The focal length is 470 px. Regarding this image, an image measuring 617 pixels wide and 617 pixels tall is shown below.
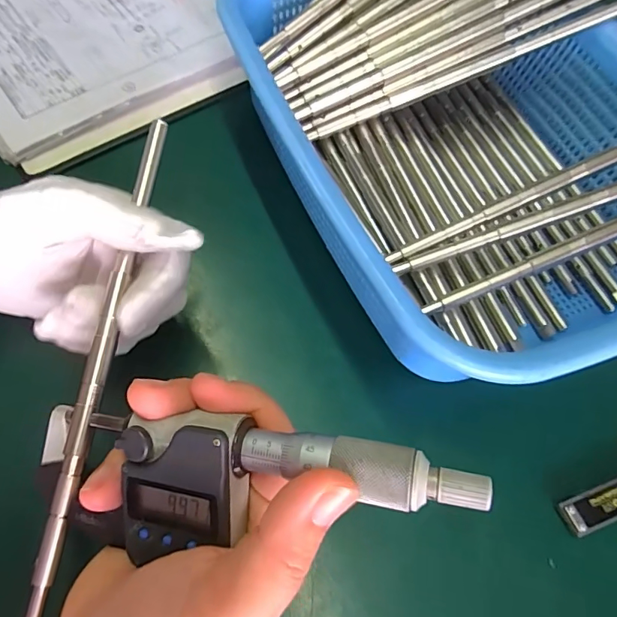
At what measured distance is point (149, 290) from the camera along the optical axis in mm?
185

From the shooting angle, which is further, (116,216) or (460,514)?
(460,514)

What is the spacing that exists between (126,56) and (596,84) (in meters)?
0.304

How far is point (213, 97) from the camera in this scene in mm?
334

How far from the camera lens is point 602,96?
0.303 m

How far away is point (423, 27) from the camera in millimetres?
295

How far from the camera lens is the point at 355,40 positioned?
0.963 ft

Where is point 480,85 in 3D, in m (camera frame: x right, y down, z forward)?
(0.118, -0.155, 0.349)

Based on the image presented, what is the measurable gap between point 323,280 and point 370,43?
0.144 m

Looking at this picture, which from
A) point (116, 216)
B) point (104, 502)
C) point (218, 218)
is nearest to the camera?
point (104, 502)

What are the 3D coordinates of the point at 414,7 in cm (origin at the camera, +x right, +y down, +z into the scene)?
(6.1, -17.7, 29.4)

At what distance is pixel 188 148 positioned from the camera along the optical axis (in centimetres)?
33.0

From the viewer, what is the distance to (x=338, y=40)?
11.62 inches

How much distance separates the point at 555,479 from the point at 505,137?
0.722 feet

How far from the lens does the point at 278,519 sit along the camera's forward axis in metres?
0.127

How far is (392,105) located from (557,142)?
0.393ft

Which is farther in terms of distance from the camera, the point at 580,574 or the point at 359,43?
the point at 359,43

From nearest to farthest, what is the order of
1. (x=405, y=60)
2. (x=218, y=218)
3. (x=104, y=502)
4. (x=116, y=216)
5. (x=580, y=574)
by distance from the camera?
(x=104, y=502)
(x=116, y=216)
(x=580, y=574)
(x=405, y=60)
(x=218, y=218)

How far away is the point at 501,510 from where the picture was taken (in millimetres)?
237

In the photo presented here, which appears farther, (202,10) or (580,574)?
(202,10)

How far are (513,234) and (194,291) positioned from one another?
193 mm

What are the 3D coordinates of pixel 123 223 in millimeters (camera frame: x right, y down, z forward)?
(-73, -33, 181)

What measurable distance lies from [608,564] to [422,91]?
0.268m
